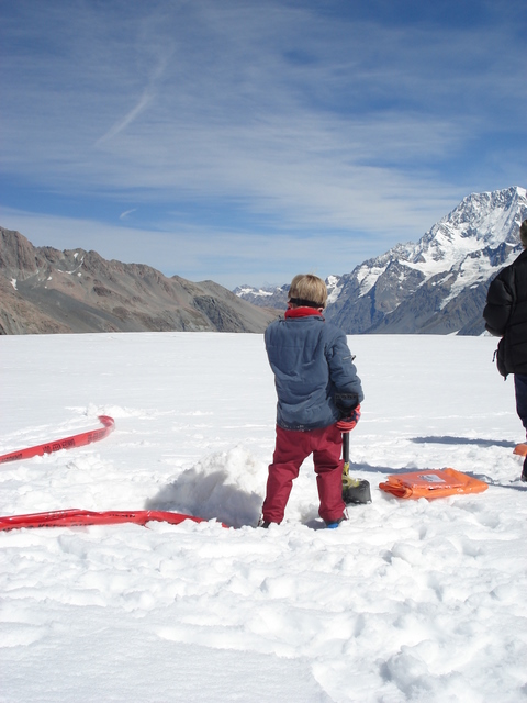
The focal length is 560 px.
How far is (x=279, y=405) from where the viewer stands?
3.96m

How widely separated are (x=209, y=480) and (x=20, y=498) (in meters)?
1.47

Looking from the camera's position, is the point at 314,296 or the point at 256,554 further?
the point at 314,296

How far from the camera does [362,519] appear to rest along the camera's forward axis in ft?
12.8

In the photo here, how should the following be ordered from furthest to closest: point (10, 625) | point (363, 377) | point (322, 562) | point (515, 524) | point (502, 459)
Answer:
point (363, 377) → point (502, 459) → point (515, 524) → point (322, 562) → point (10, 625)

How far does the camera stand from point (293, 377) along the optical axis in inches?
149

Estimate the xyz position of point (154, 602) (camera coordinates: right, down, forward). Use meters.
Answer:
(-0.49, 1.13, 2.52)

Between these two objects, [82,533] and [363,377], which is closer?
[82,533]

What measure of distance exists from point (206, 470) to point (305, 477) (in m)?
0.94

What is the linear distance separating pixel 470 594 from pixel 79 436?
537 centimetres

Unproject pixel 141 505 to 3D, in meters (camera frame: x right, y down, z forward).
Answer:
(-0.99, 1.25, 4.52)

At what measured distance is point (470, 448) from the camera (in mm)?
6523

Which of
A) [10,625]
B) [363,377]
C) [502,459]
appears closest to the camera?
[10,625]

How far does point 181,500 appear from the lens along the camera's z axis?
4562 millimetres

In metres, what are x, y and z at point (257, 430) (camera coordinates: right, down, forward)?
(-0.09, 1.14, 8.10)

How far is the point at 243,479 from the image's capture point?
179 inches

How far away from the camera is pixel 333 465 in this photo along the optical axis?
3.89 metres

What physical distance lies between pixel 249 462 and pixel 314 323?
1.57 meters

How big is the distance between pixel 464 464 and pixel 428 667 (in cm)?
396

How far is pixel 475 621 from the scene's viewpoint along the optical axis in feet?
7.99

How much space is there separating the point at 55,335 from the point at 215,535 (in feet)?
114

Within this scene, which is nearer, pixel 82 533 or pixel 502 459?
pixel 82 533

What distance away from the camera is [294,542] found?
11.0ft
